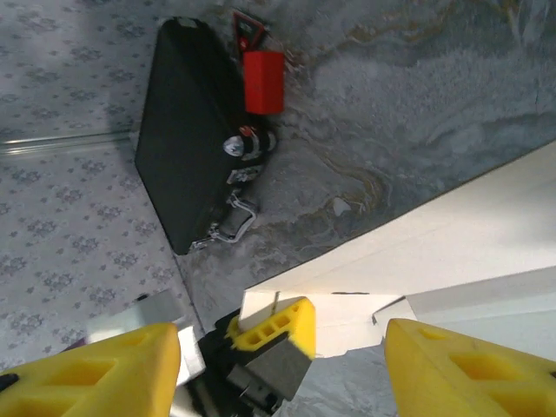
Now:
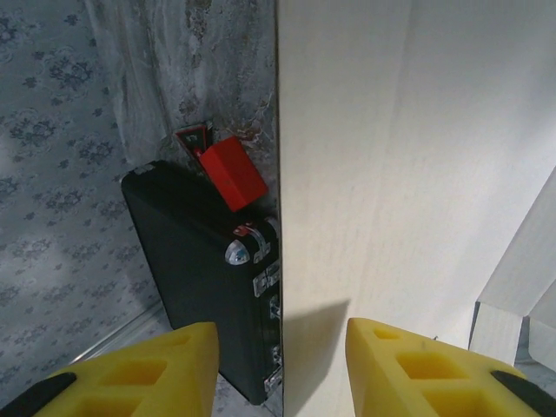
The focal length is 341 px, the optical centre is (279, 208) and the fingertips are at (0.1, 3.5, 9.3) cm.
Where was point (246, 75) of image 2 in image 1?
[323, 15]
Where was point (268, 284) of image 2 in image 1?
[240, 179]
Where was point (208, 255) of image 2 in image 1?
[210, 131]
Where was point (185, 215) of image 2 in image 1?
[208, 91]
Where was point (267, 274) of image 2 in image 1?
[244, 172]
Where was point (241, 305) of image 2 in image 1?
[212, 182]
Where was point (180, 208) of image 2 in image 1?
[206, 81]
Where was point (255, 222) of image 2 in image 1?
[259, 130]
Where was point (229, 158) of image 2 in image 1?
[269, 70]
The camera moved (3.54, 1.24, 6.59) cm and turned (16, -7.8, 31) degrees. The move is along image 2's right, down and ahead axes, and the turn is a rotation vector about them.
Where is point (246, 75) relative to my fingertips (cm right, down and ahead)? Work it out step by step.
Same point in image 1: (323, 15)
Lens distortion: small
Corrected for the turn = (323, 15) rotated by (-16, 7.8, -31) degrees = (289, 114)
Shift in x = 289 − 246 = 43 px
Pixels from centre = 289 − 279 = 10 px
Depth = (focal length × move right − pixels from centre × move ahead) ÷ shift = (341 × 3.54 − 10 × 6.59) ÷ 43 = (1207.14 − 65.9) ÷ 43 = 1141.24 ÷ 43 = 26.5 cm
Right of the camera ≈ -2.6 cm
Down from the camera ≈ -10.5 cm
Offset = (right, down, depth) − fingertips = (-2.6, -10.5, 26.5) − (0.1, 3.5, 9.3) = (-2.7, -14.0, 17.2) cm
Between the fingers? no
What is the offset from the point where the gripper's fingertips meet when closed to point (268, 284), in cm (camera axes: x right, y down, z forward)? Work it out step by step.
Same point in image 1: (240, 179)
Lens distortion: small
Corrected for the turn = (240, 179) rotated by (-16, 7.8, -31) degrees = (300, 283)
Shift in x = 300 − 268 = 32 px
Pixels from centre = 300 − 279 = 21 px
Depth = (focal length × move right − pixels from centre × move ahead) ÷ shift = (341 × 3.54 − 21 × 6.59) ÷ 32 = (1207.14 − 138.39) ÷ 32 = 1068.75 ÷ 32 = 33.4 cm
Right of the camera = (x − centre x) × depth ÷ focal length = (268 − 279) × 33.4 ÷ 341 = -1.1 cm
Down from the camera = (y − centre y) × depth ÷ focal length = (284 − 208) × 33.4 ÷ 341 = 7.4 cm
Offset = (right, down, depth) − fingertips = (-1.1, 7.4, 33.4) − (0.1, 3.5, 9.3) = (-1.2, 3.9, 24.1) cm
Between the fingers? no
